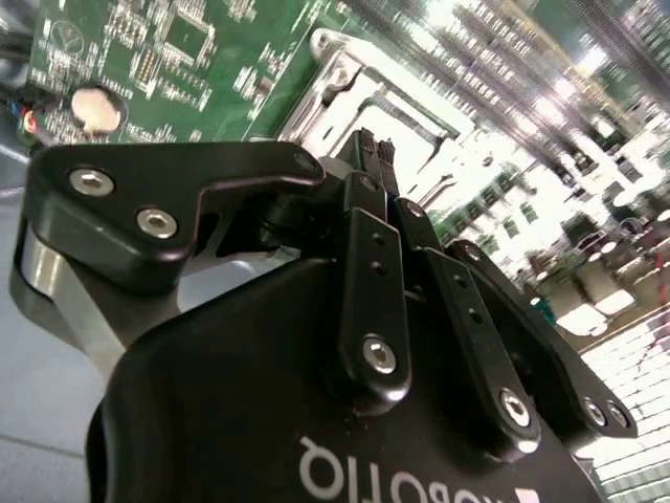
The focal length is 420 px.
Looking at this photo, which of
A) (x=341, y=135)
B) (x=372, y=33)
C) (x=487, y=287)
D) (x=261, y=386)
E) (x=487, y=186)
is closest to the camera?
(x=261, y=386)

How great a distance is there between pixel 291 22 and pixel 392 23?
0.127 ft

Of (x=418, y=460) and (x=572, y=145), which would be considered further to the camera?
(x=572, y=145)

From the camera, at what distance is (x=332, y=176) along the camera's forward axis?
13.2cm

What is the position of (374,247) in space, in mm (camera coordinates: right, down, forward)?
(10, 0, 96)

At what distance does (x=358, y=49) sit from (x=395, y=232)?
9.4cm

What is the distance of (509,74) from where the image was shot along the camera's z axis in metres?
0.169

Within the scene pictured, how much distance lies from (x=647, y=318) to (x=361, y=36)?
0.666 ft

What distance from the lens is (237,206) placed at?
4.04 inches

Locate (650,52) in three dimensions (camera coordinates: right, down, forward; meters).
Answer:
(0.127, -0.079, 0.164)

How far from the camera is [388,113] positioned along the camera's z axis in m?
0.177

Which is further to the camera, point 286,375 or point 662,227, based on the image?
point 662,227

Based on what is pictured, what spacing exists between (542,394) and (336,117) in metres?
0.130

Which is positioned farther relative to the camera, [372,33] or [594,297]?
[594,297]

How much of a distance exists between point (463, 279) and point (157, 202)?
0.073 m

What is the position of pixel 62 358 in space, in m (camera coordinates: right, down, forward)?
(-0.099, 0.040, 0.150)

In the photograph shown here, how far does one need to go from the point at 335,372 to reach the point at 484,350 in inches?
1.38

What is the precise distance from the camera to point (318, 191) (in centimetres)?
12.1

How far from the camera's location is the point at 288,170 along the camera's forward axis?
111mm

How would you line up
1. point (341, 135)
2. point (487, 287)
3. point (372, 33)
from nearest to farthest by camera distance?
1. point (487, 287)
2. point (372, 33)
3. point (341, 135)

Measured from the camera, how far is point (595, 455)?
9.2 cm

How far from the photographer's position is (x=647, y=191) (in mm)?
208

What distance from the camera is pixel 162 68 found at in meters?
0.172
